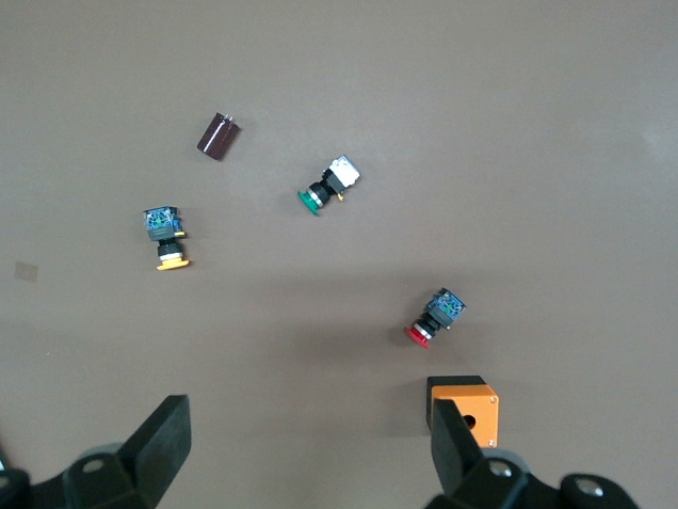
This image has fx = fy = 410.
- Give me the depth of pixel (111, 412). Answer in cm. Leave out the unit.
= 57.6
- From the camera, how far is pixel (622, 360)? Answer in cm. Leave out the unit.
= 56.5
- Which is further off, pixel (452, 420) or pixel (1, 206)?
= pixel (1, 206)
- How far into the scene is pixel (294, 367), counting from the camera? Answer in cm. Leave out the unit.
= 56.8
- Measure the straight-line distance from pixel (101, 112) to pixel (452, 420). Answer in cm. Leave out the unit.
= 57.2
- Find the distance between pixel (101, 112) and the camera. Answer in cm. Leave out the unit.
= 52.6
